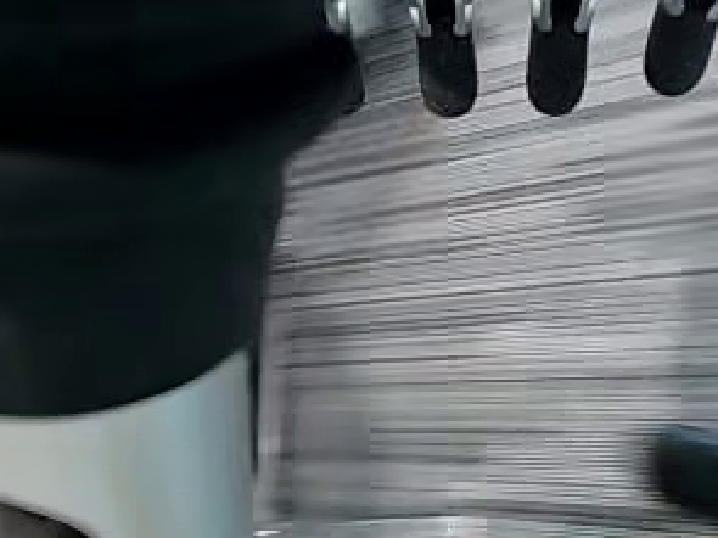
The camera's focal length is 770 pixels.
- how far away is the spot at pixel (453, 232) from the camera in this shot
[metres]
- ~0.694 m
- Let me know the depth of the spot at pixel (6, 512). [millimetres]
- ~67 mm
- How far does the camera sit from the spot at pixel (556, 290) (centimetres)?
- ~63.5 cm
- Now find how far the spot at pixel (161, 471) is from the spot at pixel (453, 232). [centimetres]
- ~63.8 cm
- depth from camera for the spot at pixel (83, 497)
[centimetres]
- ~6.5 cm
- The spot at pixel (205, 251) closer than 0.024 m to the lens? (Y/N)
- N
